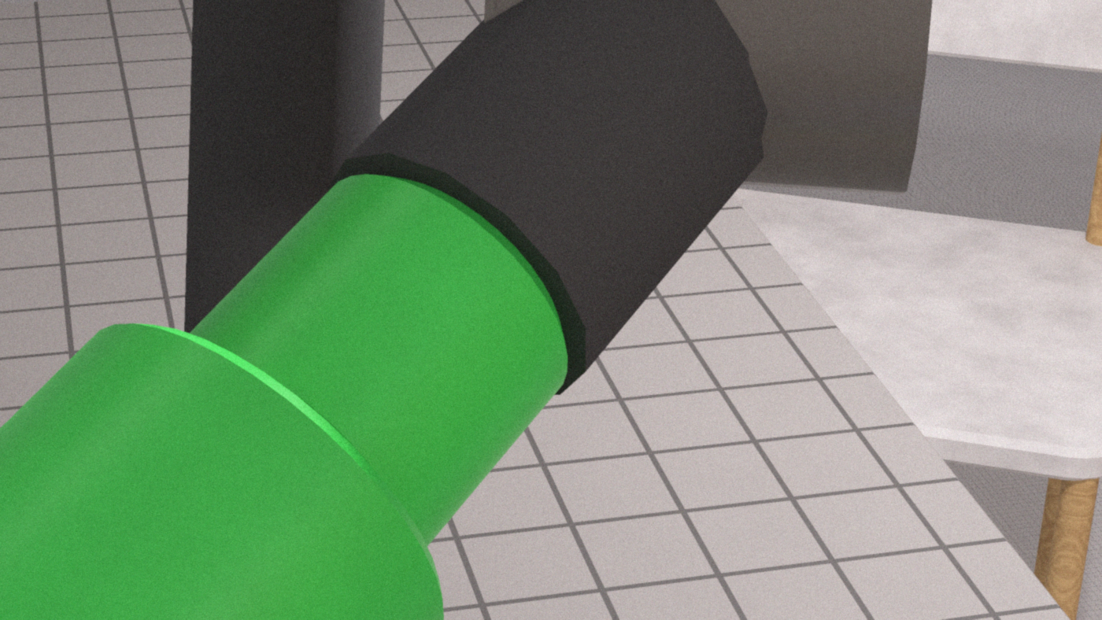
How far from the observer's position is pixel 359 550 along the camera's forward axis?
25.6cm

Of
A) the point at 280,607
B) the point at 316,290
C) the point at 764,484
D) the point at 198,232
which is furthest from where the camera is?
the point at 764,484

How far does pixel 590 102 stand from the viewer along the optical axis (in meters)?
0.296

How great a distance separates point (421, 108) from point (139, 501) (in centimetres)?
7.9

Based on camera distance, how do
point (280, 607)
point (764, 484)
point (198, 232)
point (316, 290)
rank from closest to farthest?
point (280, 607) → point (316, 290) → point (198, 232) → point (764, 484)

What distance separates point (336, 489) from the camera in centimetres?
25.5

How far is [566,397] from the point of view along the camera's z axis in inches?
35.12

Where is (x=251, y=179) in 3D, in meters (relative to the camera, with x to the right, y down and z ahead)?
(-0.071, -0.031, 0.497)

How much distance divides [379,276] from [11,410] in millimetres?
629

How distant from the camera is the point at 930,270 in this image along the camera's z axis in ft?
6.182

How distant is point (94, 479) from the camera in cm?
24.8

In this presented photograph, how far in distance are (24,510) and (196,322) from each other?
267 mm

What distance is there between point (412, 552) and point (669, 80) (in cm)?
8.2

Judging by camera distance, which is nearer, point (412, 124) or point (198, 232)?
point (412, 124)

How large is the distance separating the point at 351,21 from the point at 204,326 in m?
0.229

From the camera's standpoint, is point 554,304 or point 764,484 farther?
point 764,484

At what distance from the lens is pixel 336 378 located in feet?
0.882

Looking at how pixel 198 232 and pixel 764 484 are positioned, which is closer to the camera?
pixel 198 232

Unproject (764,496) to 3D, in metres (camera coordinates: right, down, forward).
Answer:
(0.084, 0.073, 0.826)

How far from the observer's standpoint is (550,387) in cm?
29.4

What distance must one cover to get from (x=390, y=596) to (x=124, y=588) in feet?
0.115

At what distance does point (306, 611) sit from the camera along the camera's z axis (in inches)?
9.88

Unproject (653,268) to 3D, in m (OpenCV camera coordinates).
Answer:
(0.015, -0.006, 0.305)
